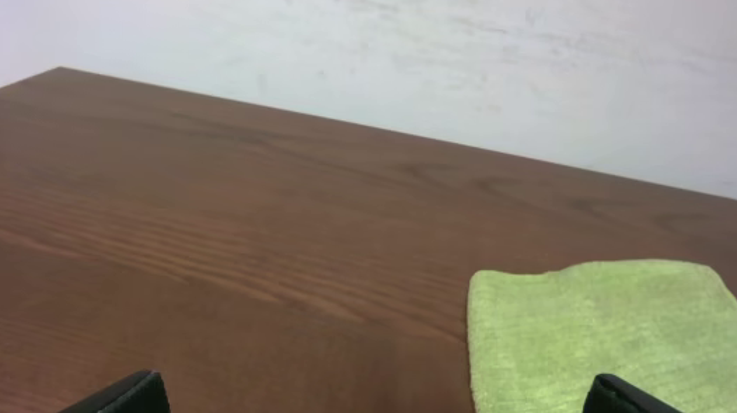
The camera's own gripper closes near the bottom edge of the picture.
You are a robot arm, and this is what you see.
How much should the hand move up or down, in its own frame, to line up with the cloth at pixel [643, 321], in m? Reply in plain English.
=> It's 0.15 m down in the gripper's frame.
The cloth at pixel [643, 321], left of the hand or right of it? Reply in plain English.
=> My answer: right.
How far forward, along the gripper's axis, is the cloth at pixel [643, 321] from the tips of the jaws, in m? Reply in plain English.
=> Still 0.22 m.
